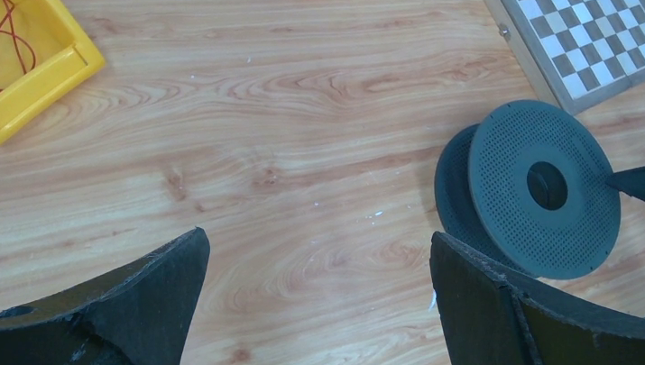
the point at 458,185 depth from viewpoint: 41 cm.
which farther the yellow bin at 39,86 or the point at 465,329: The yellow bin at 39,86.
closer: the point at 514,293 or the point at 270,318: The point at 514,293.
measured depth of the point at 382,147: 45 cm.
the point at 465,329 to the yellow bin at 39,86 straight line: 37 cm.
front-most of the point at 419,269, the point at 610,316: The point at 610,316.
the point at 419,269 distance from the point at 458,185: 10 cm.
